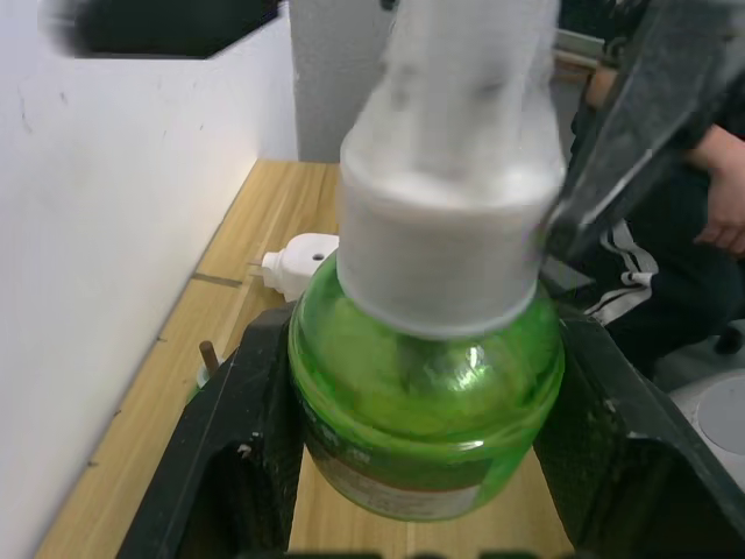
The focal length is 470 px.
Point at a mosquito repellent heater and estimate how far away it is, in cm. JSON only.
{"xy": [305, 260], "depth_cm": 35.7}
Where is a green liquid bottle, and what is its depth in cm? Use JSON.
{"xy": [425, 397], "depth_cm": 5.8}
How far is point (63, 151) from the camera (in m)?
0.242
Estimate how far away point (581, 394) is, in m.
0.065
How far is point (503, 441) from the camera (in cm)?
6.1
